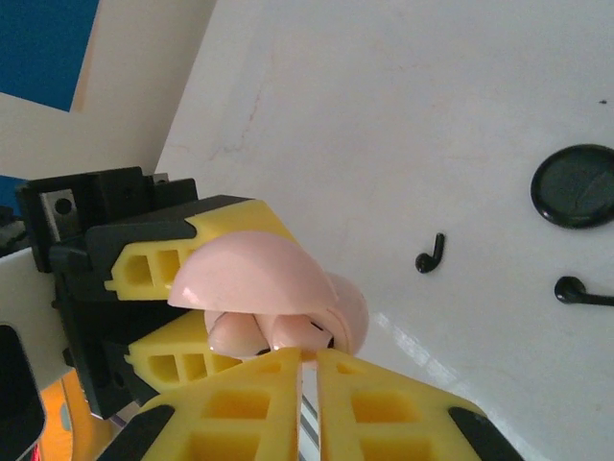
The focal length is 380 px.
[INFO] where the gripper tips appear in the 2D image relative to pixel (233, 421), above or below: above
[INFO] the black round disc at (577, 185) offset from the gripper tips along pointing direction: 13.5 cm
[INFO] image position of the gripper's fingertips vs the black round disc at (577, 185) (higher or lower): lower
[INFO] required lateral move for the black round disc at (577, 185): right
